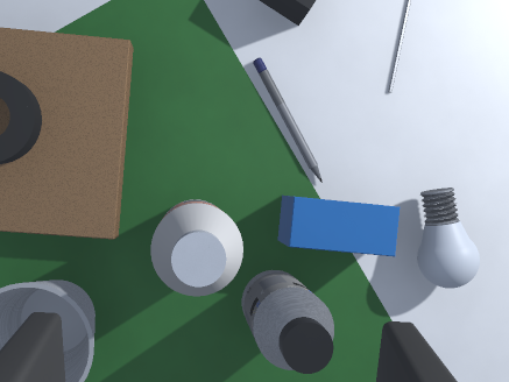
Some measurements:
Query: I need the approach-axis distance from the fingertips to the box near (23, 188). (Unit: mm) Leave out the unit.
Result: 267
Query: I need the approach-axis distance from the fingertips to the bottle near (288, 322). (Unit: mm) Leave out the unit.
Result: 182
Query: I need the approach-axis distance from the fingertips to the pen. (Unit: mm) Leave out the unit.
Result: 316
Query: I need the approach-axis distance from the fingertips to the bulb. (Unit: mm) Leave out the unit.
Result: 269
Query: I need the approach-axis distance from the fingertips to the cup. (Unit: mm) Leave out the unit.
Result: 247
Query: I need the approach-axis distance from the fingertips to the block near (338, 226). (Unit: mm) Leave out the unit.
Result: 256
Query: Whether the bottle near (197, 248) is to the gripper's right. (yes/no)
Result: no
